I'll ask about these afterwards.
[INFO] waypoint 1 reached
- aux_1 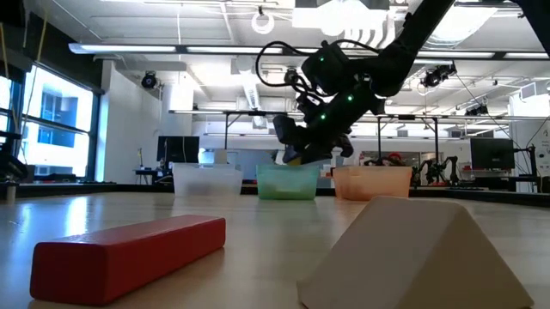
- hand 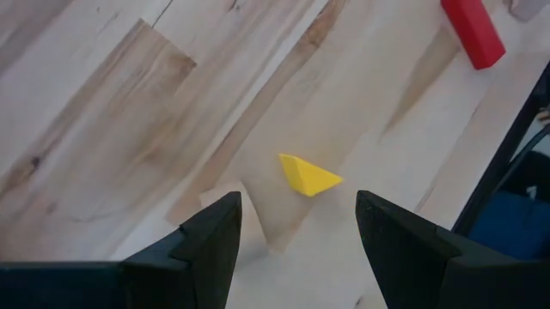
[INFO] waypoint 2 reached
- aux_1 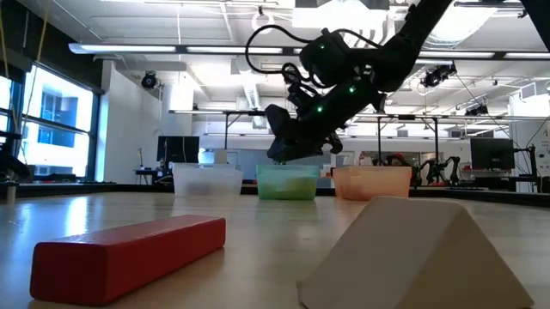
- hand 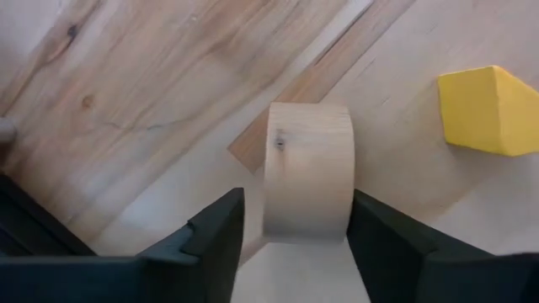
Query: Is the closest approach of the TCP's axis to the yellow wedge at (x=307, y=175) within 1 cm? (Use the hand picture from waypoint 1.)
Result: No.
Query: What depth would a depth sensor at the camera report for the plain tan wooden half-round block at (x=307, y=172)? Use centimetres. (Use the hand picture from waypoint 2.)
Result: 8.9
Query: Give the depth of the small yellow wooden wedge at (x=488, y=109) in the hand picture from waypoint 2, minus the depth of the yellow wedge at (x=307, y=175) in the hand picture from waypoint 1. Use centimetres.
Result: -9.8
